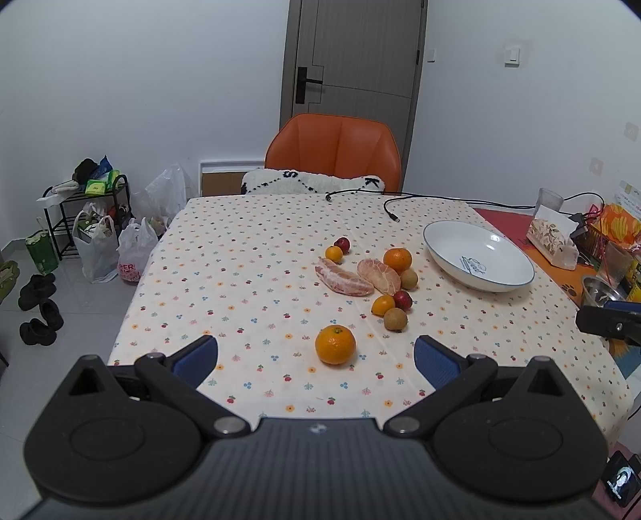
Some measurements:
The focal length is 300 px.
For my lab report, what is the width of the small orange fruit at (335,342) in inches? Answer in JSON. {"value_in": 1.5}
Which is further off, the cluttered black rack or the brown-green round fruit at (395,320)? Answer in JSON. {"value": "cluttered black rack"}
